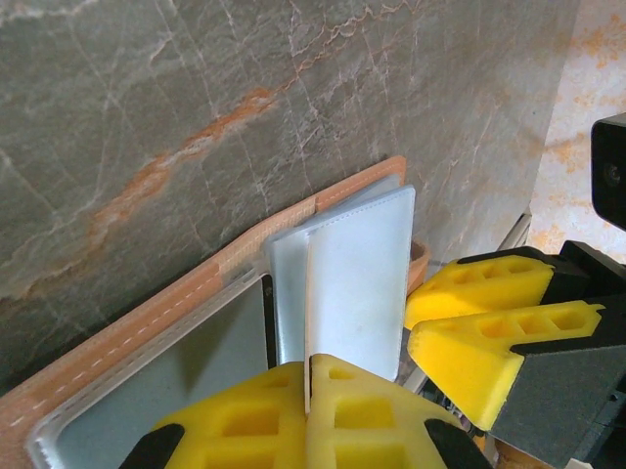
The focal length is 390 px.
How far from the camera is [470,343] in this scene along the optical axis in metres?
0.132

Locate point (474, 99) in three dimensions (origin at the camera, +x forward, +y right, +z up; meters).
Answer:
(0.225, 0.098, 0.080)

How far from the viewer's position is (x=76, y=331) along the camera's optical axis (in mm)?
72

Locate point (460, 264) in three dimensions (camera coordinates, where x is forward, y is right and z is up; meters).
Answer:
(0.179, 0.071, -0.013)

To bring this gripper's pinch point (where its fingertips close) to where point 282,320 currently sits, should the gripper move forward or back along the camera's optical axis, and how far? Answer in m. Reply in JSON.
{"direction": "forward", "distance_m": 0.024}

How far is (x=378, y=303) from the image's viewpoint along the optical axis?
0.144m

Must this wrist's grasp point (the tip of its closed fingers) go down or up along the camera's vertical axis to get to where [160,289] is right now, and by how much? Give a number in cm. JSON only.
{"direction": "up", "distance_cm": 2.3}

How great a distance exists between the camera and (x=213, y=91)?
8.2cm

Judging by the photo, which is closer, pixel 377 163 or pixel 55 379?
pixel 55 379

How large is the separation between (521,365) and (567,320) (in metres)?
0.030

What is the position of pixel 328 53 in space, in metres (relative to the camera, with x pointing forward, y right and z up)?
(0.109, 0.006, 0.052)

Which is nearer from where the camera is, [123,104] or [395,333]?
[123,104]

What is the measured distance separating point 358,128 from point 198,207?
69mm

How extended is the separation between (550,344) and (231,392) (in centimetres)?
10.5

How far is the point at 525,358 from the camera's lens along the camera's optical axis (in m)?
0.121

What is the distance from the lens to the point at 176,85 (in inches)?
2.96

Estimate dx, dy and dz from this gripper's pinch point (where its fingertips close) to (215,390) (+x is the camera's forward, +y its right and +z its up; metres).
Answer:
(0.009, -0.026, -0.007)

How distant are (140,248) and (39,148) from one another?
0.026 meters

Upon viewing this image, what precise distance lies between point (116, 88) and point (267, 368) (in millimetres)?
87

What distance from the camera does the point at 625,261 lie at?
1.834ft

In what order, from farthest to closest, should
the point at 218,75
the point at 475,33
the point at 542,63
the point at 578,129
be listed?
the point at 578,129
the point at 542,63
the point at 475,33
the point at 218,75

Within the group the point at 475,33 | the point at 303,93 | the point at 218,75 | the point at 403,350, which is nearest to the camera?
the point at 218,75

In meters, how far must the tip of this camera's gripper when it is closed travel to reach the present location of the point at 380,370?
0.076

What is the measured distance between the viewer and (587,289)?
16.5 cm

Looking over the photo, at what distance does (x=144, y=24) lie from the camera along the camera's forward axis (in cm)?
6.7

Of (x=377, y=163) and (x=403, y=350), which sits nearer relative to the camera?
(x=377, y=163)
